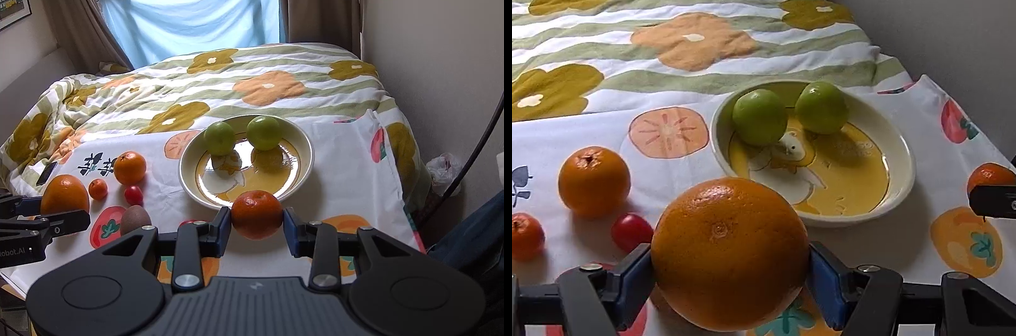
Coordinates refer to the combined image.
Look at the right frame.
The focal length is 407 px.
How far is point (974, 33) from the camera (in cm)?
85.1
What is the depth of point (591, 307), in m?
0.09
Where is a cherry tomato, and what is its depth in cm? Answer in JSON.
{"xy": [631, 231], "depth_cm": 29.7}
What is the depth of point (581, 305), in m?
0.09
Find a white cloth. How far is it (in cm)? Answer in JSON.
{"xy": [929, 272], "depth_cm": 31.4}
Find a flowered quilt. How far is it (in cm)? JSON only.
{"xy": [575, 38], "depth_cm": 90.6}
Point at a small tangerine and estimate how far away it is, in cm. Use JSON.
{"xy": [522, 237], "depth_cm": 27.6}
